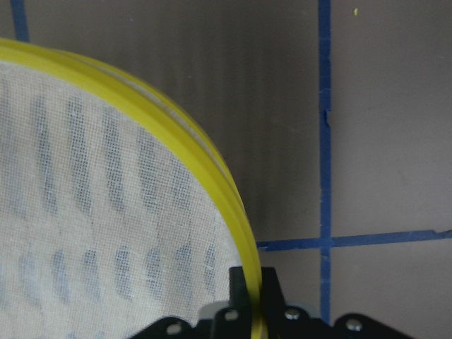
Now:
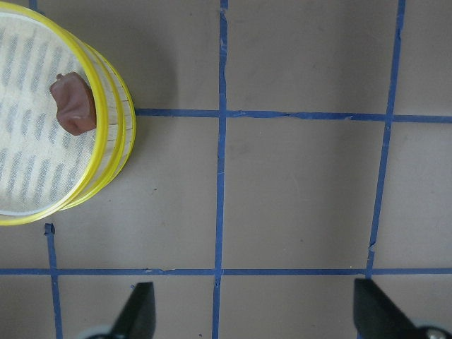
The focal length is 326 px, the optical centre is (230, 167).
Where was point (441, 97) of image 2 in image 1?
[403, 205]
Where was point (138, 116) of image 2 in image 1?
out of view
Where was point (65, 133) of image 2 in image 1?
out of view
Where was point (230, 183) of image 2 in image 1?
out of view
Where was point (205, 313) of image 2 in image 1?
out of view
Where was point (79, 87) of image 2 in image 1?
out of view
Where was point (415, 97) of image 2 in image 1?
[362, 209]
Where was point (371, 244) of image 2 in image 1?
out of view
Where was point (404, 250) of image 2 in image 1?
out of view
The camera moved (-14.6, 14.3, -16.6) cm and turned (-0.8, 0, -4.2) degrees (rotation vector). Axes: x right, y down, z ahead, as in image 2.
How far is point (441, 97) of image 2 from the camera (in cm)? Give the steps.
Match in image 1: (403, 205)
Lens distortion: small
Without the rotation = (403, 205) rotated by (0.8, 0, 4.2) degrees = (400, 213)
Disparity in y = 213 - 97 = 116 px
Pixels from centre = 213 - 167 = 46 px
Depth = (focal length × move down - pixels from centre × move ahead) / disparity = (326 × 14.3 - 46 × (-16.6)) / 116 = (4661.8 - (-763.6)) / 116 = 5425.4 / 116 = 46.8 cm
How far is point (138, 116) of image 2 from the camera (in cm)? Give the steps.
Match in image 1: out of view, so can't triangulate
Estimated depth ≈ 44.7 cm
